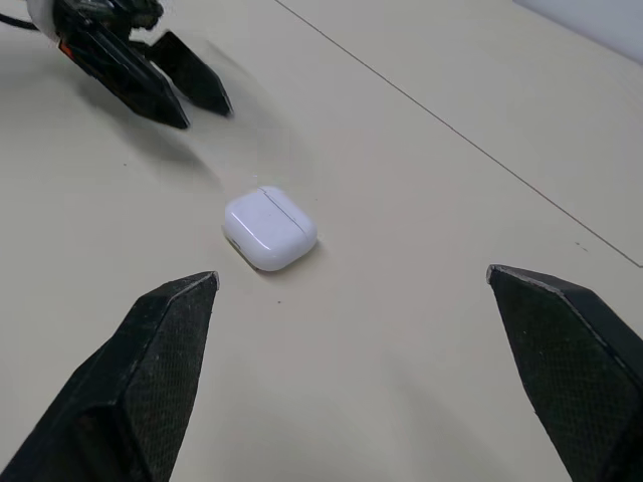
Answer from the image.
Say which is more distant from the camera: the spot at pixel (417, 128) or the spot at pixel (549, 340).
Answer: The spot at pixel (417, 128).
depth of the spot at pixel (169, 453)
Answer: 71 mm.
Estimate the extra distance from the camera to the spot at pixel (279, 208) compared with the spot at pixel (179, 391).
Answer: 150 mm.
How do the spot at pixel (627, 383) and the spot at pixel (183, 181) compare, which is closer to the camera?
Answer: The spot at pixel (627, 383).
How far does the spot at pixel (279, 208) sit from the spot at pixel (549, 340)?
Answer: 170 mm.
